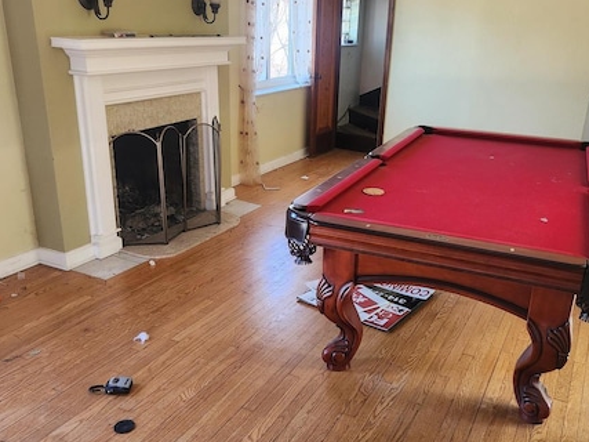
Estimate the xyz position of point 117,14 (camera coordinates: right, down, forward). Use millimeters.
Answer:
(-1092, -1281, 3576)

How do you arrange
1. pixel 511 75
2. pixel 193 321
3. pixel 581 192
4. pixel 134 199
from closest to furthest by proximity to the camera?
1. pixel 581 192
2. pixel 193 321
3. pixel 134 199
4. pixel 511 75

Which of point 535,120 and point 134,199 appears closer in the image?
point 134,199

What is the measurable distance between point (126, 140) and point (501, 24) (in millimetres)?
3824

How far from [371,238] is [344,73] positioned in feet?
18.7

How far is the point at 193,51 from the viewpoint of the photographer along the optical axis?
4.00 meters

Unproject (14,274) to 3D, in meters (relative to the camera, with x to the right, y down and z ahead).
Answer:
(-1.68, 0.32, 3.48)

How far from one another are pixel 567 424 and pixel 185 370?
1.65 meters

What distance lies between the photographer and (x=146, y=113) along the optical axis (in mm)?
3880

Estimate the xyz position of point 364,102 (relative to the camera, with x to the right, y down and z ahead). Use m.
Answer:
(0.98, -1.63, 7.74)

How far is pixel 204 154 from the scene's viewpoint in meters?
4.44

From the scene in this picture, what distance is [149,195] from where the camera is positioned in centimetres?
454

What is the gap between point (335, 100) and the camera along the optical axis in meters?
6.59

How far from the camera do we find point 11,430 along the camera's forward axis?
2218 mm

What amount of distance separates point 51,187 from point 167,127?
3.26ft

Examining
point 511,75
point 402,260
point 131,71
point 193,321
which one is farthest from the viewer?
point 511,75

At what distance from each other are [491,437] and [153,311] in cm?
183

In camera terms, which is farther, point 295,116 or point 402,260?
point 295,116

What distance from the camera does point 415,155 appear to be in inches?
124

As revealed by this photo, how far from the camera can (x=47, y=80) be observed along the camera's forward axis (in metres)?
3.22

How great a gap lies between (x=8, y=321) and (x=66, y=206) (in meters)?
0.79

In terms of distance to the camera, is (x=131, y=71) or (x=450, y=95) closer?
(x=131, y=71)

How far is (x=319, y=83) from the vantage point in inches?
244
